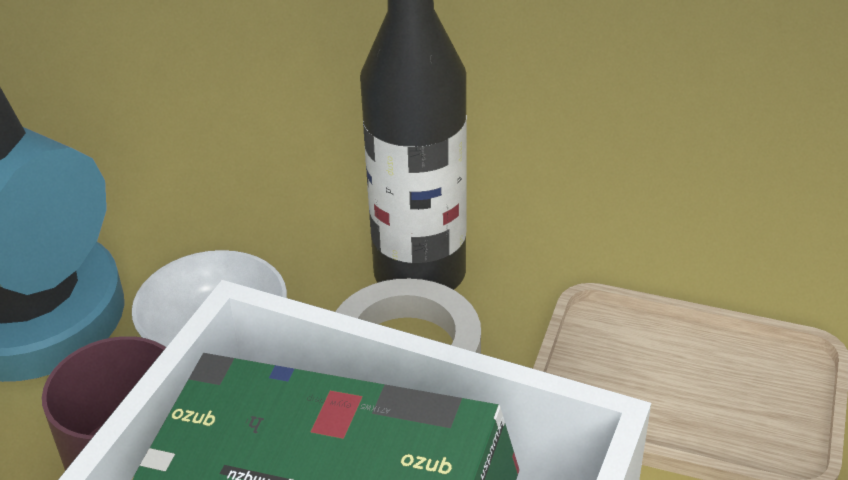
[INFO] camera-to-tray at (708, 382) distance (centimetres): 84
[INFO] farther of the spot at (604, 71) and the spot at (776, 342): spot at (604, 71)
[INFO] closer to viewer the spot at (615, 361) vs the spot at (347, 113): spot at (615, 361)
